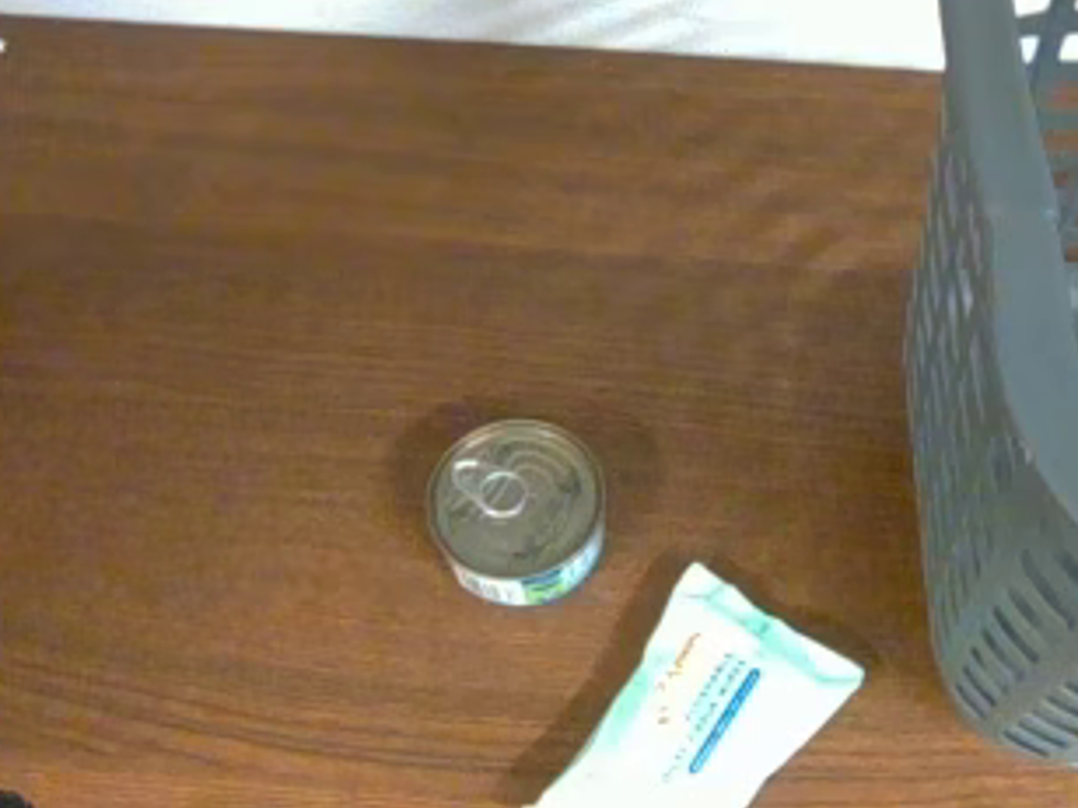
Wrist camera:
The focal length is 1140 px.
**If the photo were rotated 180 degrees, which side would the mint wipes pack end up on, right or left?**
left

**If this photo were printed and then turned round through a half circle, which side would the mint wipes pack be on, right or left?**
left

